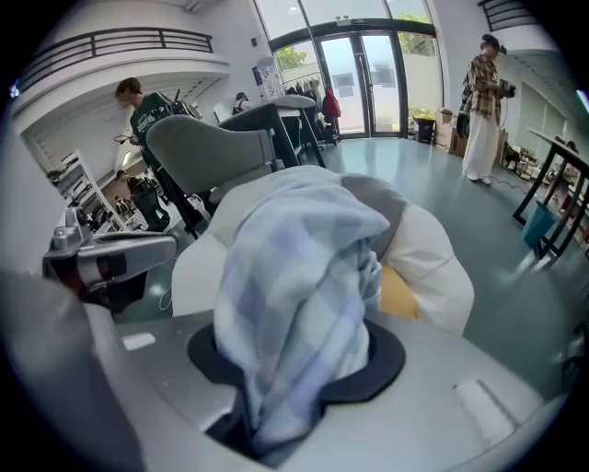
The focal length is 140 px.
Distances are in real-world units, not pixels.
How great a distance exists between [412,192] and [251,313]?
1.360 metres

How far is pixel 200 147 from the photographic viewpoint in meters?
0.313

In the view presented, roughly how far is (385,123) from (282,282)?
3589mm

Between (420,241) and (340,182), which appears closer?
(420,241)

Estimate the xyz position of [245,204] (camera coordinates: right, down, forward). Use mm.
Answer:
(-148, -81, 375)

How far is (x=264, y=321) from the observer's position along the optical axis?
0.078 m

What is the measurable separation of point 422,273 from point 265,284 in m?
0.432

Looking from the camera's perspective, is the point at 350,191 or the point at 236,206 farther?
the point at 350,191

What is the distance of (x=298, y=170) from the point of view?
445 millimetres

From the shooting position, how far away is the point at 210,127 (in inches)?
11.12

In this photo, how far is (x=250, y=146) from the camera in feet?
1.266

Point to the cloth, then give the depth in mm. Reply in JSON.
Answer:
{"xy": [294, 277], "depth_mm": 77}

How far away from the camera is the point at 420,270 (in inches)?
12.01

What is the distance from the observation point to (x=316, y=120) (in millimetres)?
1918

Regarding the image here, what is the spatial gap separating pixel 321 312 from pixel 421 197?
1.279m

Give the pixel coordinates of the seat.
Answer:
(427, 254)

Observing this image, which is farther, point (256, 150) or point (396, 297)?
point (256, 150)

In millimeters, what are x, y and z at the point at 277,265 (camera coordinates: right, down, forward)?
(-12, 18, 78)

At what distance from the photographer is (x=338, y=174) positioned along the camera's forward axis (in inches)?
18.68
